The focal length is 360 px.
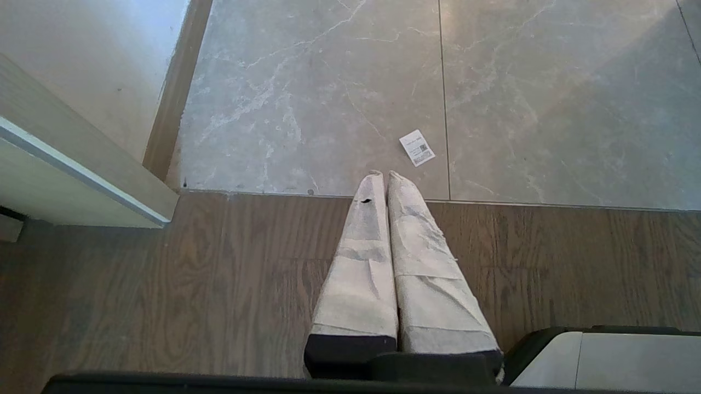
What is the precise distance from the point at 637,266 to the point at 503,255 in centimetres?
25.7

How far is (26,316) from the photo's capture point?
0.67 meters

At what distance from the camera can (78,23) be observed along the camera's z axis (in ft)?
1.75

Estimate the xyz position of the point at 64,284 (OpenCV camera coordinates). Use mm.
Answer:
(-552, 153, 690)

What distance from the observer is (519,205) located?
2.397ft

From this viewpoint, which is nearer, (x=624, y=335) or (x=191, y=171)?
(x=624, y=335)

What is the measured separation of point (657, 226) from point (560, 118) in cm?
29.4

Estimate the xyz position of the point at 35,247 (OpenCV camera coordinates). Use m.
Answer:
(-0.635, 0.084, 0.721)

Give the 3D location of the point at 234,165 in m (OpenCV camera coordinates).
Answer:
(-0.249, -0.086, 0.774)

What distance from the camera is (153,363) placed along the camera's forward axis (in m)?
0.63

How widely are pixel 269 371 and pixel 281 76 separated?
650mm

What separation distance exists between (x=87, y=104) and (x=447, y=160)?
66.1 cm

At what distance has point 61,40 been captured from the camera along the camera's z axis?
0.50 m

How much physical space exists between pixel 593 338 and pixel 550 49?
0.75 metres

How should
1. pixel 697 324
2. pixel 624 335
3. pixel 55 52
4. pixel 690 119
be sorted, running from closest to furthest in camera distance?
pixel 624 335 → pixel 55 52 → pixel 697 324 → pixel 690 119

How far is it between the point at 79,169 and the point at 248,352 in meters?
0.40

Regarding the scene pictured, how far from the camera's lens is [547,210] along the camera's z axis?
72.5cm

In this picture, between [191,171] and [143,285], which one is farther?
[191,171]

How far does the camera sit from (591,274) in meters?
0.68

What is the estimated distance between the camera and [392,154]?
0.78 m

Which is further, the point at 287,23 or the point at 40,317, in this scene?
the point at 287,23

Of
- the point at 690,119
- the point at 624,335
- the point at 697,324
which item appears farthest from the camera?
the point at 690,119

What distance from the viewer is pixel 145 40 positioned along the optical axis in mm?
690
